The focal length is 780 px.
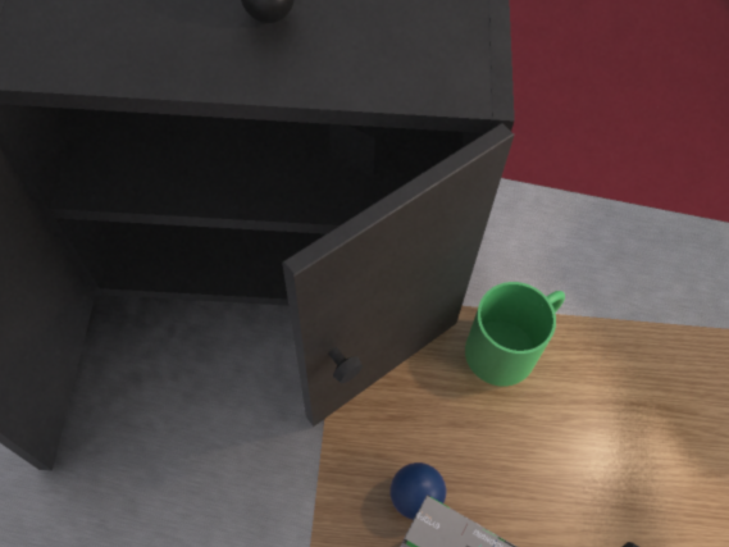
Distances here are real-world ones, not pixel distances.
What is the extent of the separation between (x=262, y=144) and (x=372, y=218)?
0.903ft

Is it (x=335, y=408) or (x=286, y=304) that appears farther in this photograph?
(x=286, y=304)

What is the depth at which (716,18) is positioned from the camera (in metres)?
2.011

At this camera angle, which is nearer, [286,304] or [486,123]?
[486,123]

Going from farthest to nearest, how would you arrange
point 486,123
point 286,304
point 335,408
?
point 286,304
point 335,408
point 486,123

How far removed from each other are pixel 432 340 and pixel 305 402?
175 mm

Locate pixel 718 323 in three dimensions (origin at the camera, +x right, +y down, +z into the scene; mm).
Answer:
(417, 59, 911)

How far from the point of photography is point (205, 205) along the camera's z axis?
75.3 centimetres

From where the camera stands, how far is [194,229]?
0.935m

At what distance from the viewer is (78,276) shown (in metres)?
0.854

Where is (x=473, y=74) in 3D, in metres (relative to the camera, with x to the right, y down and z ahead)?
(0.086, -0.157, 0.616)

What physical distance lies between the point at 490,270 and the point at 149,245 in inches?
15.98

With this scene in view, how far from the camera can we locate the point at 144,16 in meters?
0.637

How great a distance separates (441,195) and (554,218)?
0.426 meters

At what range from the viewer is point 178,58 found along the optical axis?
2.025 ft

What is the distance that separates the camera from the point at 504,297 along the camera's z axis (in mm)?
847

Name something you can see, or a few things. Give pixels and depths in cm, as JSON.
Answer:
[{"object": "mug", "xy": [511, 328], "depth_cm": 89.8}, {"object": "ball", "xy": [415, 488], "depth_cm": 75.9}]

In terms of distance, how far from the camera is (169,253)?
3.019 feet
